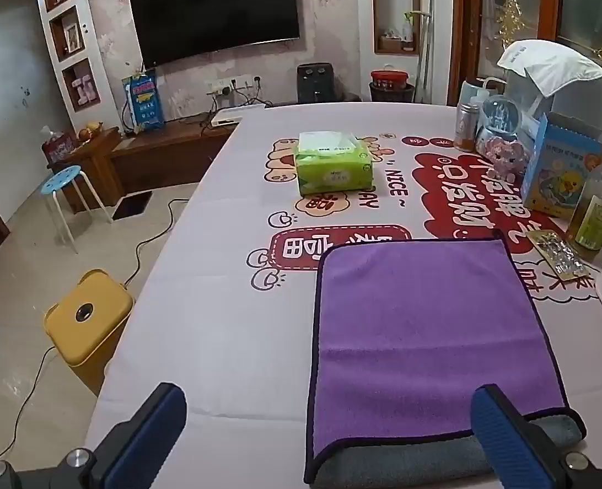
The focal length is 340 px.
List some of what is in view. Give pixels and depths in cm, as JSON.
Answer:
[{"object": "yellow stool", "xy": [87, 325], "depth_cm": 84.3}, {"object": "blue box", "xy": [566, 171], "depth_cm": 45.4}, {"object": "purple towel", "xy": [429, 328], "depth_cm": 37.1}, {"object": "green tissue pack", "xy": [332, 165], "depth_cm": 57.8}, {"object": "pink printed tablecloth", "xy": [227, 336], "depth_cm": 40.2}]

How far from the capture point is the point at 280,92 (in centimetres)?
220.4

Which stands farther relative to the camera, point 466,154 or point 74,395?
point 74,395

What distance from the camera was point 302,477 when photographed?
0.868ft

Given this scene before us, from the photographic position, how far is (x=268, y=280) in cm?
46.7

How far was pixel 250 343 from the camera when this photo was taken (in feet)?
1.29

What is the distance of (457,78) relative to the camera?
1485 millimetres

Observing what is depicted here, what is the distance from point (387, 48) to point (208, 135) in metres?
1.27

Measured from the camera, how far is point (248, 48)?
2.02 meters

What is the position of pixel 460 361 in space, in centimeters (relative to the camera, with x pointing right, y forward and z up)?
(17.8, 33.2, -12.7)

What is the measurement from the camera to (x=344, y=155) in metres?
0.59

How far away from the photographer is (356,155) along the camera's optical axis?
589mm

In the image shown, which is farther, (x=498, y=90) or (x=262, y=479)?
(x=498, y=90)

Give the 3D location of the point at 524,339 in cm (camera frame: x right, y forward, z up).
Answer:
(27.3, 33.8, -10.9)

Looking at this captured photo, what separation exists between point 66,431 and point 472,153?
67.74 inches

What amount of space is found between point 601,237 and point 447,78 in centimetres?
159.0

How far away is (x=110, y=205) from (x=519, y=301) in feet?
8.54

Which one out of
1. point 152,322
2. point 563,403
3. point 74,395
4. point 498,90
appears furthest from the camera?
point 74,395
